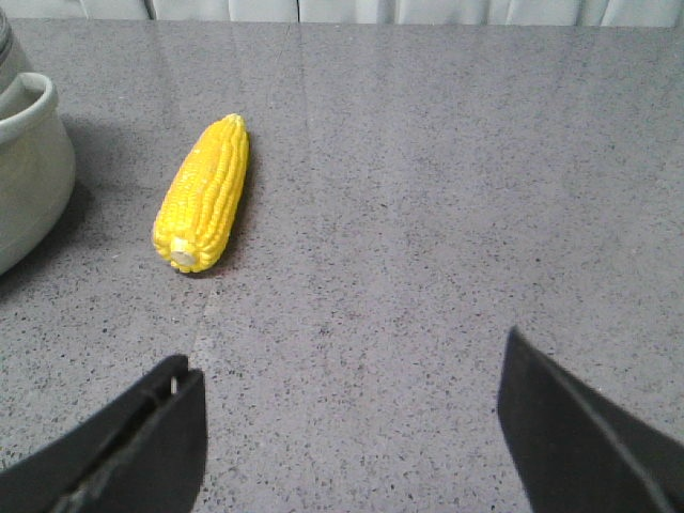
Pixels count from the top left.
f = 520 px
The camera sees the surface at 406,188 at a depth of 456 mm.
The camera sees the surface at 369,307 at a depth of 365 mm.
Of the two, the surface at 519,282 and the surface at 469,470, the one nearest the camera is the surface at 469,470.
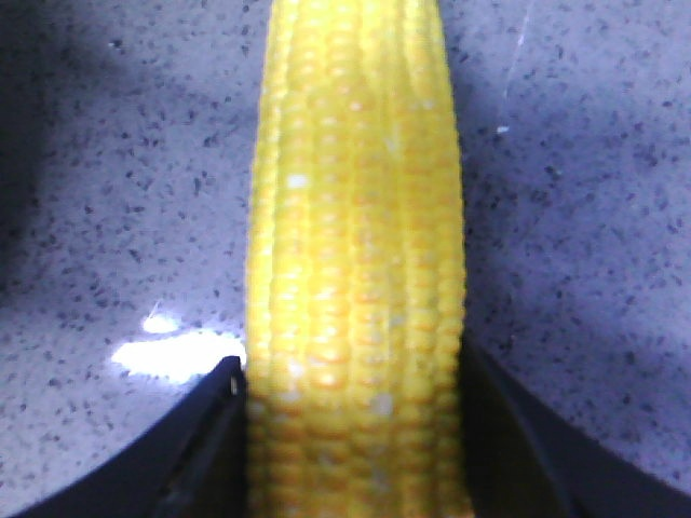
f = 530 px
The camera sees the surface at 217,112 at a depth of 153 mm.
The camera sees the surface at 595,418 at a depth of 147 mm.
Of the two, the surface at 156,496 and the surface at 89,239, the one nearest the camera is the surface at 156,496.
